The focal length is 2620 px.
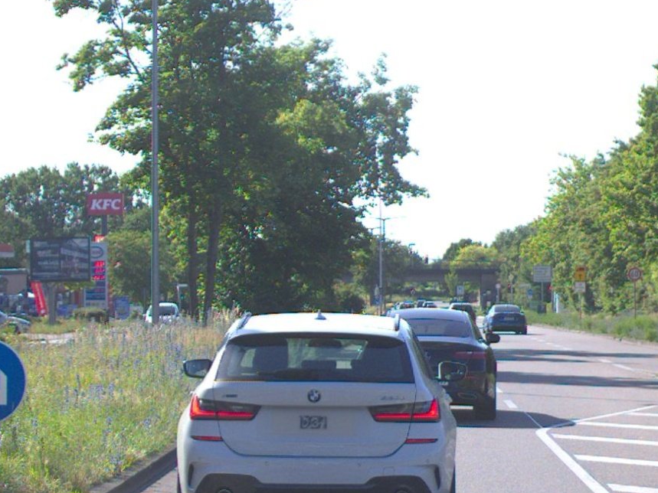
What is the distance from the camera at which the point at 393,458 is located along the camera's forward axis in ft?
52.0

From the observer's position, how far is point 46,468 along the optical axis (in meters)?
18.3

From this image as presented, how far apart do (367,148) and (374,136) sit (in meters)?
0.97

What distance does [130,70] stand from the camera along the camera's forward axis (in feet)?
212

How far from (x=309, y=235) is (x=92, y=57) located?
14.3m

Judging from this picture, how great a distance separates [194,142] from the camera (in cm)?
6354

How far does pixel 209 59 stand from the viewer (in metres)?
65.3

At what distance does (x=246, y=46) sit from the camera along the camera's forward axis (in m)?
61.5

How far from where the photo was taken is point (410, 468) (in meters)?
15.8

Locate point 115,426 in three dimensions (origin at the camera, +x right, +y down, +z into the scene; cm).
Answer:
(-188, 156, 2308)

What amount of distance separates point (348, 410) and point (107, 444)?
6.31 metres

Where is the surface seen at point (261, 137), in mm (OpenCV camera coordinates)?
(-1579, -2530, 61621)

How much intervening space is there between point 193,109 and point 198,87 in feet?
3.83

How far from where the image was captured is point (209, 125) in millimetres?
63000

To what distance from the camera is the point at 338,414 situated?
1571 centimetres

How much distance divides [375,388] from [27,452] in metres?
4.58

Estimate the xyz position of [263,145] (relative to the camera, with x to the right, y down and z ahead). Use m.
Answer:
(-1.54, -2.34, 61.61)
